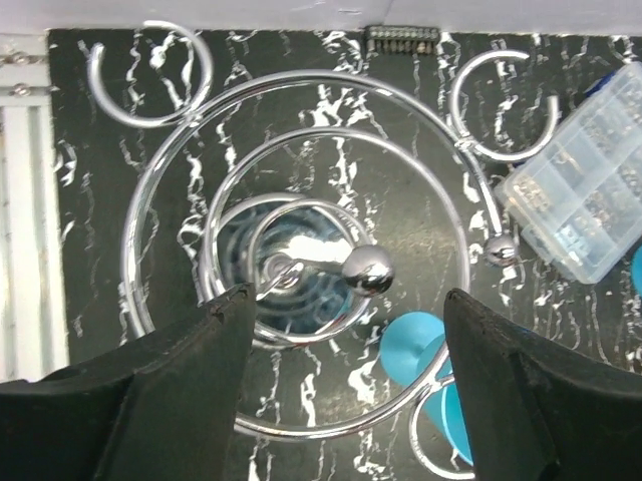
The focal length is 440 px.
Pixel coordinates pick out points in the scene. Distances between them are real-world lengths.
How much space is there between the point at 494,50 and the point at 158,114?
344 millimetres

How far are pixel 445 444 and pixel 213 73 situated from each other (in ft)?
1.39

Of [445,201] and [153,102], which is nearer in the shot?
[153,102]

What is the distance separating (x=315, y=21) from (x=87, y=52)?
0.21 meters

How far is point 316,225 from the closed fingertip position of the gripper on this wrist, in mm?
265

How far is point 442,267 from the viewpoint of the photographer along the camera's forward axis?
1.406 ft

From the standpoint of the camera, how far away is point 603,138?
411 mm

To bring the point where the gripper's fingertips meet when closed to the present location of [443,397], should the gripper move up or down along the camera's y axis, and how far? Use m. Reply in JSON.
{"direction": "down", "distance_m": 0.076}

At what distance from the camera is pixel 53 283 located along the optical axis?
1.297ft

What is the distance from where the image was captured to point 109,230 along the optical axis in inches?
15.69

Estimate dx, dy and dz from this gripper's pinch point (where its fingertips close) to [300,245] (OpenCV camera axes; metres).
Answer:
(-0.028, -0.015, 0.259)

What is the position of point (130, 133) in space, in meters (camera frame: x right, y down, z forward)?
(-0.171, -0.097, 0.405)

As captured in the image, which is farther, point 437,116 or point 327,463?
point 437,116

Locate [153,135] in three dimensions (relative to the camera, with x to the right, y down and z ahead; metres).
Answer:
(-0.151, -0.095, 0.407)

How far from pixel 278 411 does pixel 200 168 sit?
23.6 cm

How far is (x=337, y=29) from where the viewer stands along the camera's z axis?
1.405 ft

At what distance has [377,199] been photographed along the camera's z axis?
425 millimetres

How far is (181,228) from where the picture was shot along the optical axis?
1.329 feet

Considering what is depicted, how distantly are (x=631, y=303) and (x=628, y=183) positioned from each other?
13.6 cm

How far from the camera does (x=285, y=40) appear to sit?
0.42 metres

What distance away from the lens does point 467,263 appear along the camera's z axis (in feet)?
1.40

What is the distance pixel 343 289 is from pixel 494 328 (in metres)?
0.32

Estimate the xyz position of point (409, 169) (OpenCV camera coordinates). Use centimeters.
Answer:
(8.9, -7.1, 43.0)

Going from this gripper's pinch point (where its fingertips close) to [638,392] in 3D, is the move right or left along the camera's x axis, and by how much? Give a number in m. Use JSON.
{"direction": "right", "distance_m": 0.035}
